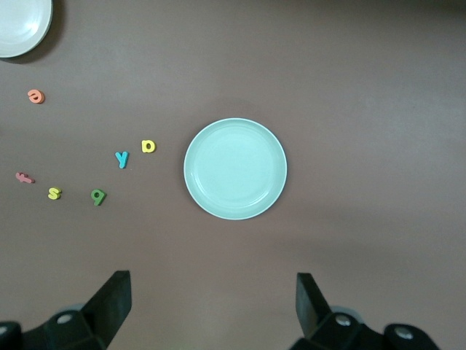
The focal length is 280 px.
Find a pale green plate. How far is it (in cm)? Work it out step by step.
Position in the image: (234, 168)
Edges: (183, 169), (287, 169)
Span in pixels = 287 − 183 = 104 px
True span ≈ 20.0 cm
Depth = focal length × true span ÷ span in pixels = 280 × 20.0 ÷ 104 = 53.8 cm
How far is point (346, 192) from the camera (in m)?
0.572
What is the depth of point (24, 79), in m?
0.547
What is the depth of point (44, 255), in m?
0.610
